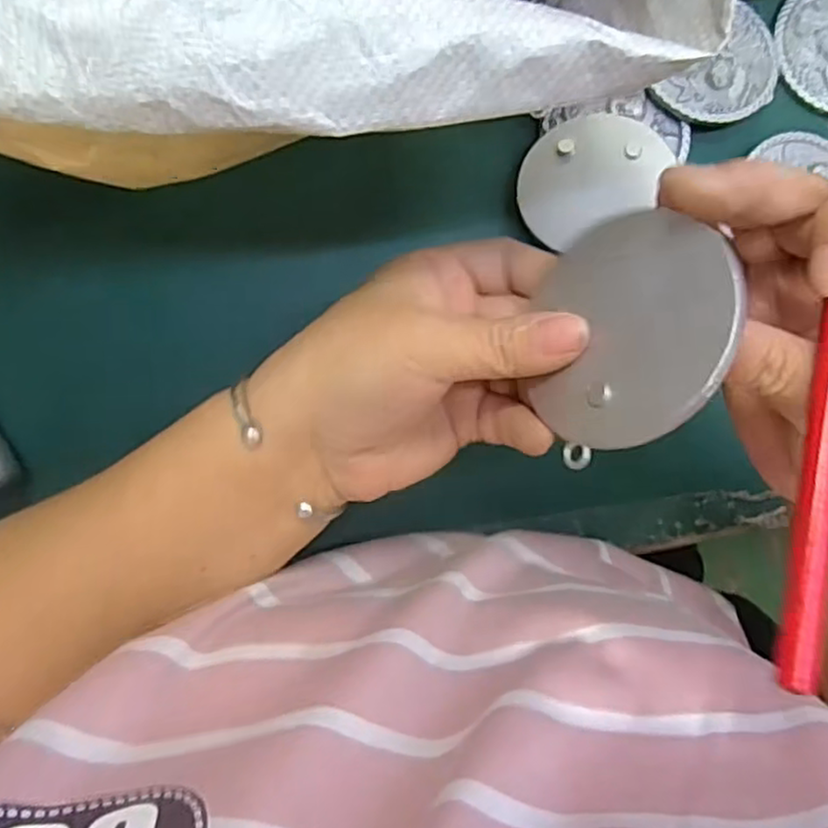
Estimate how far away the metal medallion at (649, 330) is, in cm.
20.8
